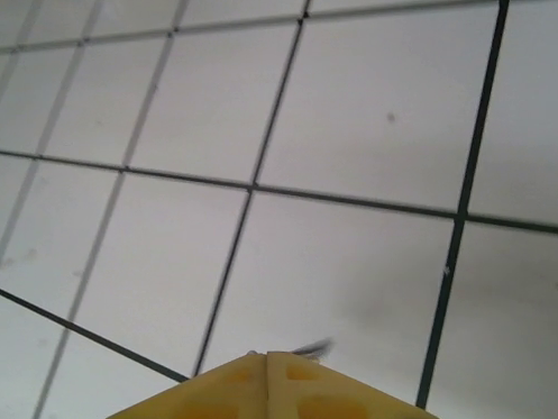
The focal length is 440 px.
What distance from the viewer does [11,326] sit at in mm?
282

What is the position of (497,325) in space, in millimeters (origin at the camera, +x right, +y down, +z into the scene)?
(77, 41, 160)

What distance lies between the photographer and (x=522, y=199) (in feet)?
0.553

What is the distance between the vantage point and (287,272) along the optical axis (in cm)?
20.3

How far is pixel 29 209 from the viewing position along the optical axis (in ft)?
1.022

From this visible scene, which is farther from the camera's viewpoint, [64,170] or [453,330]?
[64,170]

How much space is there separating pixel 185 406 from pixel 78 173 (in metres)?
0.265

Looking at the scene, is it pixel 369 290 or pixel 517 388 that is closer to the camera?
pixel 517 388

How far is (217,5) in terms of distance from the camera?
28.4cm

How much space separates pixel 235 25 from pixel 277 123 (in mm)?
82

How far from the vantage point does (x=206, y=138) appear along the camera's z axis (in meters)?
0.252

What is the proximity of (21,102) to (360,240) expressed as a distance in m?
0.323

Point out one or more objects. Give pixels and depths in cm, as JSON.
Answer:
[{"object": "key", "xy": [312, 346], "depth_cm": 18.7}]

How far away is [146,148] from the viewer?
0.895ft

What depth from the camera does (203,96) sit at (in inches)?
10.38

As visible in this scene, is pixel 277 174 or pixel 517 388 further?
pixel 277 174

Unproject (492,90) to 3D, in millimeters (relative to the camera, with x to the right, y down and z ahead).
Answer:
(88, -49, 186)

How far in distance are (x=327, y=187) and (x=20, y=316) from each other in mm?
220
